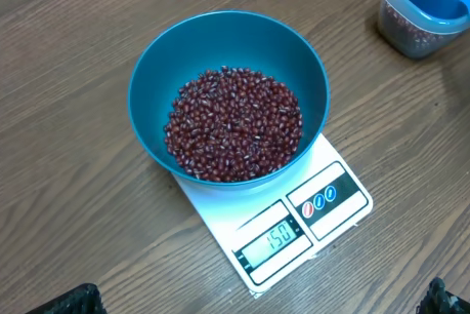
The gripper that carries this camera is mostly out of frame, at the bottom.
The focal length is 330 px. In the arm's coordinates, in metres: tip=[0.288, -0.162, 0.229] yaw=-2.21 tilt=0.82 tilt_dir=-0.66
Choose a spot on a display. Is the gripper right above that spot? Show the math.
Display: at (280, 236)
Going straight down, the gripper lands at: (259, 308)
Offset right in the picture ≈ 0.019 m
Offset up in the picture ≈ 0.065 m
Picture right, in the arm's axes = (cos(yaw), sin(yaw)) = (cos(-2.21), sin(-2.21)) = (-0.597, -0.803)
Picture up, in the arm's axes = (-sin(yaw), cos(yaw)) = (0.803, -0.597)
Move = offset right × picture right + offset up × picture up = 0.019 × (-0.597, -0.803) + 0.065 × (0.803, -0.597) = (0.041, -0.054) m
Target = tip + move = (0.288, -0.162) + (0.041, -0.054) = (0.329, -0.216) m
Length of the move = √(0.041² + (-0.054)²) = 0.068 m
Lined up (within 0.02 m)? 0.068 ≥ 0.02, so no
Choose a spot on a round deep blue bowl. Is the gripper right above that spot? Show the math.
Round deep blue bowl: at (237, 39)
Going straight down, the gripper lands at: (259, 308)
Offset right in the picture ≈ -0.028 m
Offset up in the picture ≈ 0.245 m
Picture right, in the arm's axes = (cos(yaw), sin(yaw)) = (cos(-2.21), sin(-2.21)) = (-0.597, -0.803)
Picture up, in the arm's axes = (-sin(yaw), cos(yaw)) = (0.803, -0.597)
Move = offset right × picture right + offset up × picture up = -0.028 × (-0.597, -0.803) + 0.245 × (0.803, -0.597) = (0.213, -0.124) m
Target = tip + move = (0.288, -0.162) + (0.213, -0.124) = (0.501, -0.286) m
Length of the move = √(0.213² + (-0.124)²) = 0.246 m
Lined up (within 0.02 m)? 0.246 ≥ 0.02, so no
